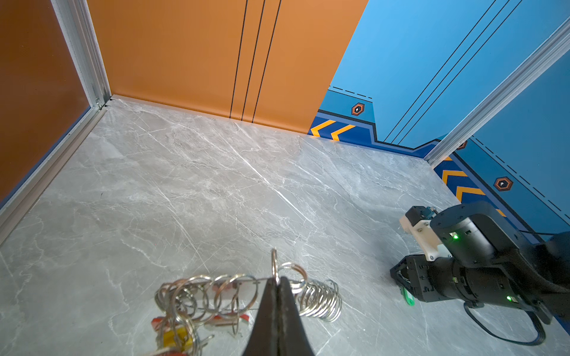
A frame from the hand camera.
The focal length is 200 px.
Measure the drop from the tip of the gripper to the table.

25.7 centimeters

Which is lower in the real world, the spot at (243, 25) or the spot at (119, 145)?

the spot at (119, 145)

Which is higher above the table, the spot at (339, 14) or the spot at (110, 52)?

the spot at (339, 14)

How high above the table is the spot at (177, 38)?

15.7 centimeters

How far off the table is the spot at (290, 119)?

2.3 centimeters

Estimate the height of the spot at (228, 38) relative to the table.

18.9 centimeters

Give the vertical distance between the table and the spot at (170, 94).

1.5 centimeters

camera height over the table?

35.5 centimeters

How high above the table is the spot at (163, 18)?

18.8 centimeters

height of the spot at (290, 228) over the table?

0.0 centimeters

